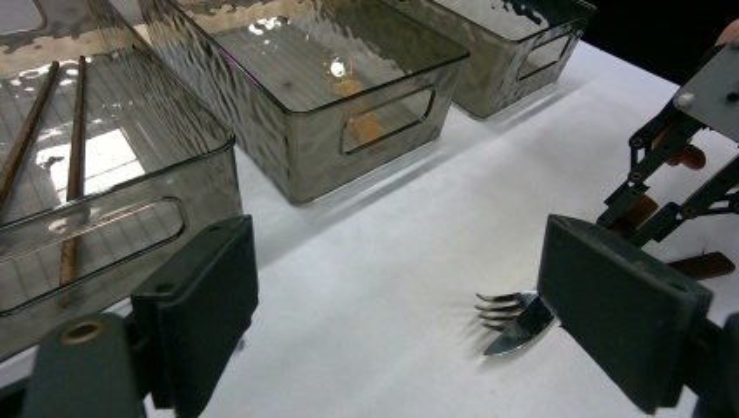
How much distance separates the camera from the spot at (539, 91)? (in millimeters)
Estimated at 399 mm.
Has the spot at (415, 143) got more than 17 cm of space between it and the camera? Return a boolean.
true
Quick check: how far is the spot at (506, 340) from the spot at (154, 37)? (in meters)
Approximately 0.377 m.
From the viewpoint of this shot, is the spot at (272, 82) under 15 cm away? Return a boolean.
false
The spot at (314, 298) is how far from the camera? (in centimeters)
21.5 cm, roughly.
